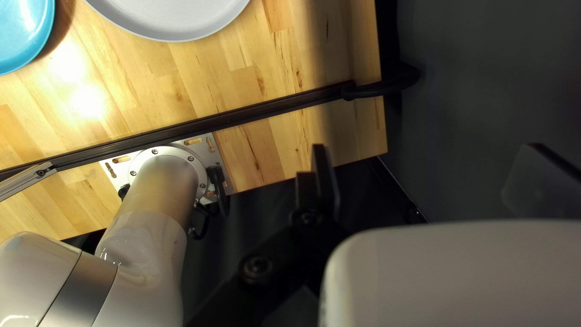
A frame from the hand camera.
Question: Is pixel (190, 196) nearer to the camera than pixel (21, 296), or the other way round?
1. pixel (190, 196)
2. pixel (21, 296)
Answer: 2.

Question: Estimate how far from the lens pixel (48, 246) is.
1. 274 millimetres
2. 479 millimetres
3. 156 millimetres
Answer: 1.

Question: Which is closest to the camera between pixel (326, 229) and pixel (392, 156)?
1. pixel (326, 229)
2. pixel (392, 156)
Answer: 1.

